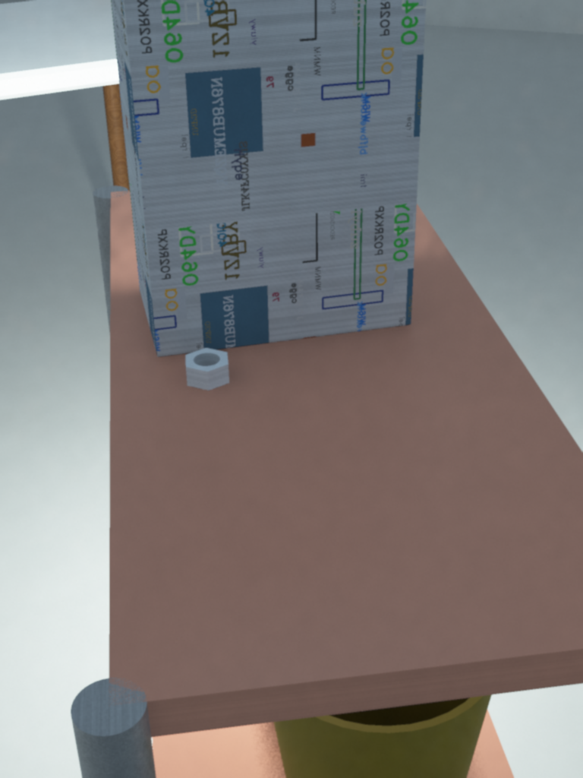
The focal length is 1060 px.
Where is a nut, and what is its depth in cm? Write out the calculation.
Position in the image: (207, 368)
Edge pixels: (186, 370), (227, 367)
Size in pixels = sqrt((227 - 186)^2 + (370 - 367)^2) = 41 px
Actual size ≈ 1.6 cm
Distance from the camera = focal length * actual size / size in pixels = 1060 * 1.6 / 41 = 41.4 cm
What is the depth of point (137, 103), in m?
0.372
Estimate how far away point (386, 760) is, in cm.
37.1
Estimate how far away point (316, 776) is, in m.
0.392
